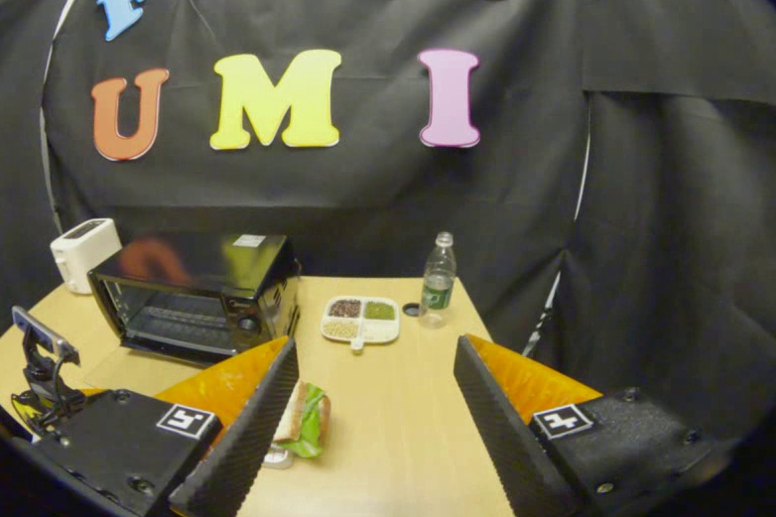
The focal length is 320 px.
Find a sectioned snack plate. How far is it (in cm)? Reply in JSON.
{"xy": [362, 317], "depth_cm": 64.4}
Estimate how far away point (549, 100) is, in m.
0.742
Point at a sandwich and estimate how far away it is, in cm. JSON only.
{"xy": [305, 421], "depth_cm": 27.8}
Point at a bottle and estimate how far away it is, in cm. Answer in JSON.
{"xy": [442, 262], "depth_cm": 58.5}
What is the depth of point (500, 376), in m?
0.103
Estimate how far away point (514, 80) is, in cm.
72.9
